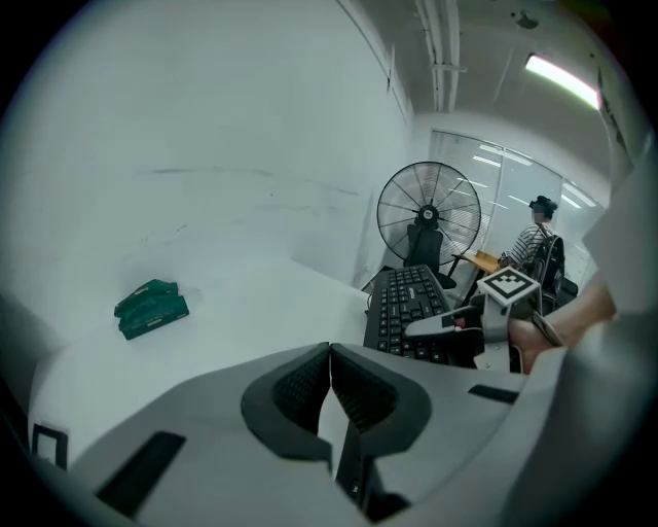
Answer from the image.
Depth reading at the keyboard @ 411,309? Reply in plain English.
The camera is 24.6 centimeters from the keyboard @ 411,309.
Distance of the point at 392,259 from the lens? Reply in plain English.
Its depth is about 250.1 centimeters.
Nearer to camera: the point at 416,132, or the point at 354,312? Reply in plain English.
The point at 354,312, I think.
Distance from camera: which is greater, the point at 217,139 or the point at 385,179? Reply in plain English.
The point at 385,179 is farther.
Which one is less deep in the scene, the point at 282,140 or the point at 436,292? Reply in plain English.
Pretty sure it's the point at 436,292.
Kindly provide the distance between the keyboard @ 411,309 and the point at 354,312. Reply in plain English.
They're about 17.5 centimeters apart.
